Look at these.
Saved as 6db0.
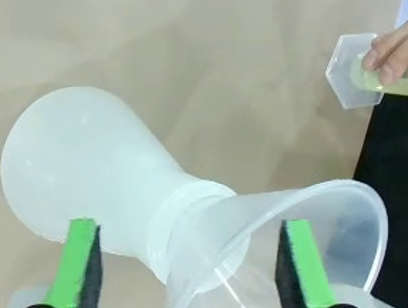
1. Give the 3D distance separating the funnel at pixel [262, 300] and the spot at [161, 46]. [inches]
~8.7 inches
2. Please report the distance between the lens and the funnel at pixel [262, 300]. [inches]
~7.8 inches
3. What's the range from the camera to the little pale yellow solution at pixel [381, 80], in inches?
~15.8 inches
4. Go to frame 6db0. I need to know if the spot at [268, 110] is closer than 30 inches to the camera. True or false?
true
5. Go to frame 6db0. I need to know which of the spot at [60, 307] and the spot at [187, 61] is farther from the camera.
the spot at [187, 61]
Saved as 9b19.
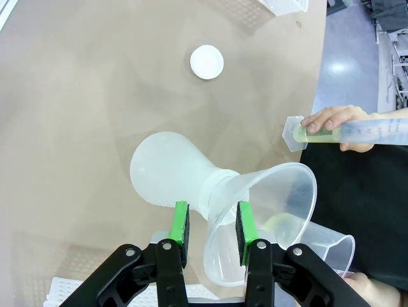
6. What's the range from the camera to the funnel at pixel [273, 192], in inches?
~7.1 inches
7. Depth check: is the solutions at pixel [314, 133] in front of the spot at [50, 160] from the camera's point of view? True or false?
false
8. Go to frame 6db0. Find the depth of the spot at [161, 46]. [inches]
~14.4 inches
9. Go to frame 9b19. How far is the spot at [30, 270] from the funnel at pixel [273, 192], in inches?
~13.8 inches
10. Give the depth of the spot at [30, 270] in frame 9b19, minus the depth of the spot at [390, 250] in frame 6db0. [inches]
-10.2 inches
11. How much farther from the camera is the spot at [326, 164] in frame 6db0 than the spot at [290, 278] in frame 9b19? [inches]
15.5 inches
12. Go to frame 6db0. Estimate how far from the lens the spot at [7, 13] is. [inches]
~11.9 inches
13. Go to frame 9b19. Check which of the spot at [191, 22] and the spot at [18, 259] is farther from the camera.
the spot at [191, 22]
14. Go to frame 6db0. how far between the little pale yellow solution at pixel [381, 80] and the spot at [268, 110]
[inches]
~3.9 inches
